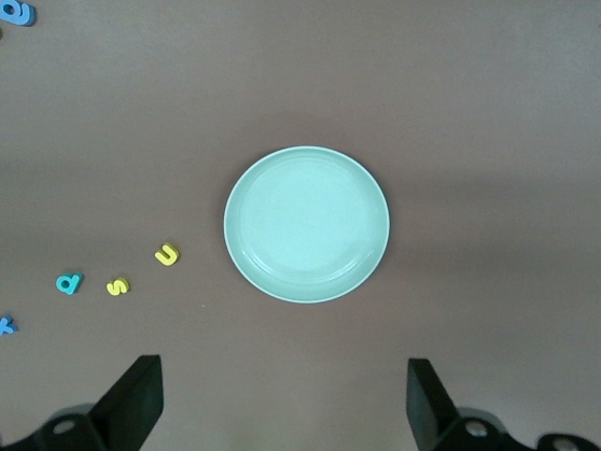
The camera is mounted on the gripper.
Q: how far left right up down to get on the blue plate near [307, 219]
[centimeters]
A: 0.4 cm to the right / 1.5 cm up.
Q: By how much should the gripper move forward to bring its tips level with the blue plate near [307, 219] in centimeters?
A: 35.7 cm.
